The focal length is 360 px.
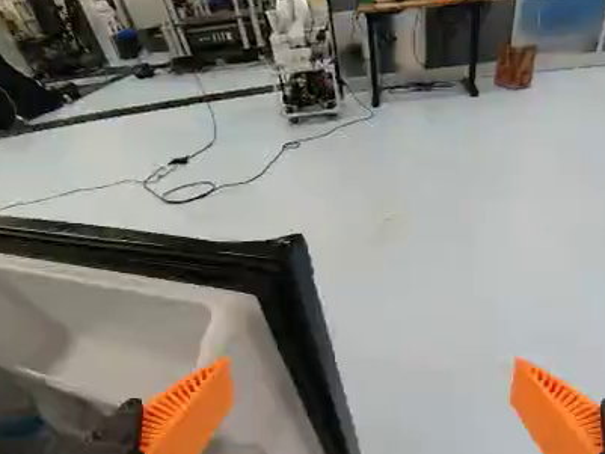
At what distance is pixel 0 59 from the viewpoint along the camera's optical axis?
4.907 m

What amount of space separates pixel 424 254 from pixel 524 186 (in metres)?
0.803

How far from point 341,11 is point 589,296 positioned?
3.412 m

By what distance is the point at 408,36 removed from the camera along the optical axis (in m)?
3.652

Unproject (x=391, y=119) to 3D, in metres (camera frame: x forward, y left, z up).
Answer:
(3.041, -0.739, 0.868)

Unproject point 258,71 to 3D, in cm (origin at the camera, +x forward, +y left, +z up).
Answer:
(539.6, 52.4, 202.6)

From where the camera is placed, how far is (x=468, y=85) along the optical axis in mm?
3453

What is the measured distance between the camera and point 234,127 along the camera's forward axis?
11.545ft

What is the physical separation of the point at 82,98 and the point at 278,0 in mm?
3837

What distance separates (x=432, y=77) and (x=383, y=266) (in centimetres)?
298.7

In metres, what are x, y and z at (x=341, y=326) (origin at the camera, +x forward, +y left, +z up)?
(1.256, -0.138, -0.356)

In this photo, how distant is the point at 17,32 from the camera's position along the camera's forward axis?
7.011m

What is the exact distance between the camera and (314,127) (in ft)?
10.440

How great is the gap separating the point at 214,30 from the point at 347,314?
5.880 m

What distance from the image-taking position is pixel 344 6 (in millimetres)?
3624

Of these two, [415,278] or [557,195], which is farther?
[557,195]

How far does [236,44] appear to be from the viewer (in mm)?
6108

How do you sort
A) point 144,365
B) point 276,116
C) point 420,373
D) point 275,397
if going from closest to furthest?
point 275,397, point 144,365, point 420,373, point 276,116

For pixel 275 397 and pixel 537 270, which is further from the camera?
pixel 537 270

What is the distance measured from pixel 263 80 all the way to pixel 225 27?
1714mm

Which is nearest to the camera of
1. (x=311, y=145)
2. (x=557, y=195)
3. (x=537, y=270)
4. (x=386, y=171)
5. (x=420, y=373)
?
(x=420, y=373)

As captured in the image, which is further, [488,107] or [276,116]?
[276,116]

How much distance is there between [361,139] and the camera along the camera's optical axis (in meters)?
2.786
